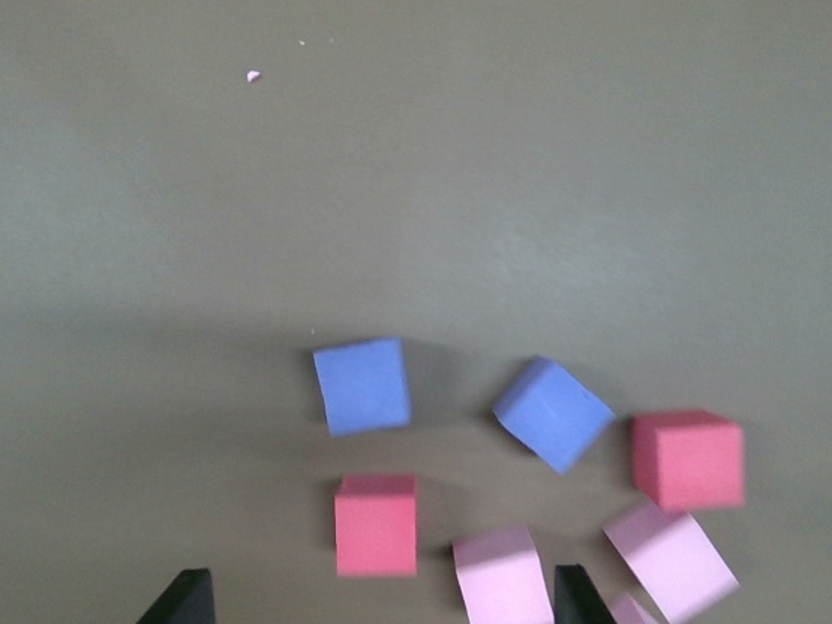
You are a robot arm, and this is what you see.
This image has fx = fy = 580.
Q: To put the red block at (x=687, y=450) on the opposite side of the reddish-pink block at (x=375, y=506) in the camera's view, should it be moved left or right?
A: left
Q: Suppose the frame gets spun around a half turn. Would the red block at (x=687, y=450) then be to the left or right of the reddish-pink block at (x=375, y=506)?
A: left
